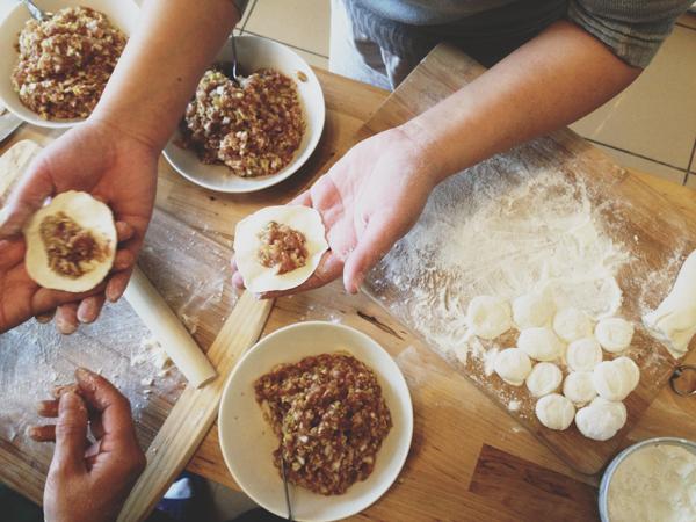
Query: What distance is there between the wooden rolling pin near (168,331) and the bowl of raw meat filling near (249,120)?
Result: Approx. 231 mm.
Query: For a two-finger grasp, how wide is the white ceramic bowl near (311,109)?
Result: Approx. 168 mm.
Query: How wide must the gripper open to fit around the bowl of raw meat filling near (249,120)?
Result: Approx. 170 mm.
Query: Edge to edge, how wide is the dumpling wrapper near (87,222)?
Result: Approx. 86 mm.
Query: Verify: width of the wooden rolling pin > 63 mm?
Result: Nope.
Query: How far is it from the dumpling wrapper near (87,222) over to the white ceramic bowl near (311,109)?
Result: Approx. 263 mm.
